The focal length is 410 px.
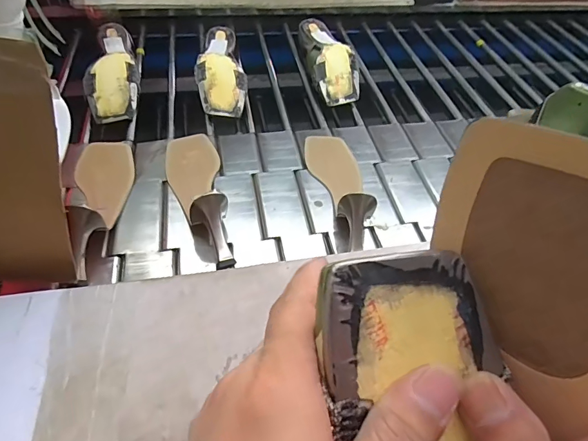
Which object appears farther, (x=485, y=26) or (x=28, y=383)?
(x=485, y=26)

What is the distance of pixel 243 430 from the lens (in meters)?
0.140

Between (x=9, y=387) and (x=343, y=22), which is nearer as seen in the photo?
(x=9, y=387)

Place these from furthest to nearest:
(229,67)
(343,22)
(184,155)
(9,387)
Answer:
1. (343,22)
2. (229,67)
3. (184,155)
4. (9,387)

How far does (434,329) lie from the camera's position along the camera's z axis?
164 millimetres

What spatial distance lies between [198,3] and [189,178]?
1.679 feet

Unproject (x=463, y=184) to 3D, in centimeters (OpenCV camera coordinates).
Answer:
(6.7, -1.4, 16.3)

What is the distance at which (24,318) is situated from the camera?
0.380 meters

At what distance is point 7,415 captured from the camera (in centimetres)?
32.6

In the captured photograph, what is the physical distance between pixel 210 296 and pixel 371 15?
2.893 feet

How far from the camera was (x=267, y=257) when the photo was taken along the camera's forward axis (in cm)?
51.6

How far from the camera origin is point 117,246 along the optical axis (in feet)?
1.668

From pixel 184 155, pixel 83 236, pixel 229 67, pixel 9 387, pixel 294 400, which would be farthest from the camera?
pixel 229 67

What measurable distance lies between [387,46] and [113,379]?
86.4cm

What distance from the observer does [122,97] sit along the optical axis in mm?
666

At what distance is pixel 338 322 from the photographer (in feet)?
0.504

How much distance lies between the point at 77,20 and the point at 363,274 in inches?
37.81

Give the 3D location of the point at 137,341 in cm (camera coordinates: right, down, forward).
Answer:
(-14.1, 10.9, 37.4)

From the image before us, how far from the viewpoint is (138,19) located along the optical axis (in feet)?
2.936

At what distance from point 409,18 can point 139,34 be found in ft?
2.123

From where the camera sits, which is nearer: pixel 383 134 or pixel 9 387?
pixel 9 387

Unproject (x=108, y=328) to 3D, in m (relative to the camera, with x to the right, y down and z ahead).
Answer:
(-0.170, 0.099, 0.379)

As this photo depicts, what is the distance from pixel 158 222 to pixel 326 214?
0.739ft
